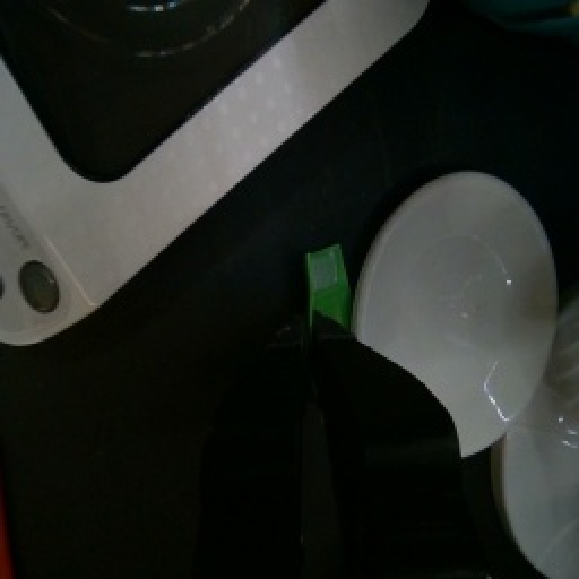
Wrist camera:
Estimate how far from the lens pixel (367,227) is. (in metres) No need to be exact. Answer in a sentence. Relative to the camera, pixel (367,227) sits at a depth of 0.16m.
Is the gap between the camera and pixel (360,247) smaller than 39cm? yes
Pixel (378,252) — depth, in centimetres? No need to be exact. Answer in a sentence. Pixel (378,252) sits 15cm from the camera.
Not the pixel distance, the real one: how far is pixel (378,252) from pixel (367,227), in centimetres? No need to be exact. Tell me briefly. Straight-line distance, pixel (378,252) to pixel (367,227): 1cm.
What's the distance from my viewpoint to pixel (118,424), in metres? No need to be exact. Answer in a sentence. Pixel (118,424) is at a depth of 0.15m.
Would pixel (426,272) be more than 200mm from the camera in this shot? no
